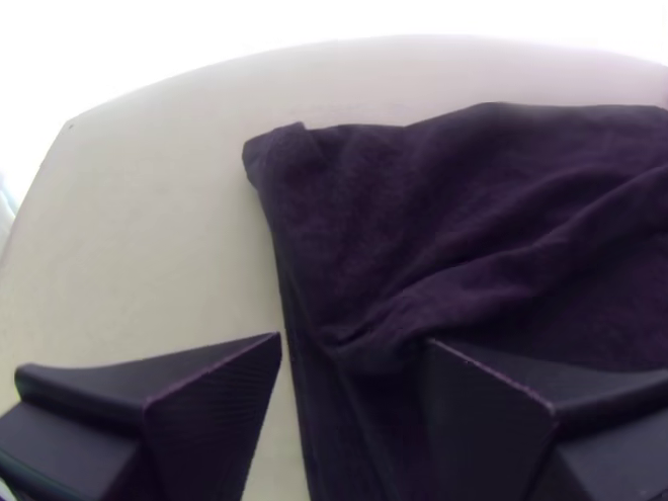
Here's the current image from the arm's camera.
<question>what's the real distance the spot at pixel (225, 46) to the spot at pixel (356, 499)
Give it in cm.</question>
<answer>roughly 48.6 cm</answer>
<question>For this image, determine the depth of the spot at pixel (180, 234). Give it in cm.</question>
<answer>roughly 19.0 cm</answer>
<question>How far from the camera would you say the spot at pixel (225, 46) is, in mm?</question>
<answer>roughly 390 mm</answer>
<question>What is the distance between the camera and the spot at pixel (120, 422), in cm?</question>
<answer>roughly 4.0 cm</answer>
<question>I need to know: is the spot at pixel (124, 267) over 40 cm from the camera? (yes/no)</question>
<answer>no</answer>
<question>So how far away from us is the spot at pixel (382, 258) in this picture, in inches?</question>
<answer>roughly 5.9 in</answer>
